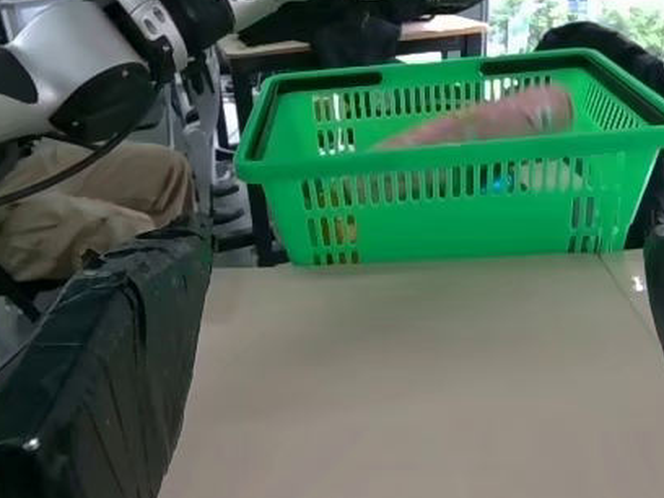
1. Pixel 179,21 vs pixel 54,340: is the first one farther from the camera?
Yes.
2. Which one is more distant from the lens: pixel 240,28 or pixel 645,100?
Pixel 645,100, it's more distant.
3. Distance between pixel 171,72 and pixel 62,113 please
I get 68 millimeters.
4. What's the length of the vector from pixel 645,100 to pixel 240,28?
~410 millimeters
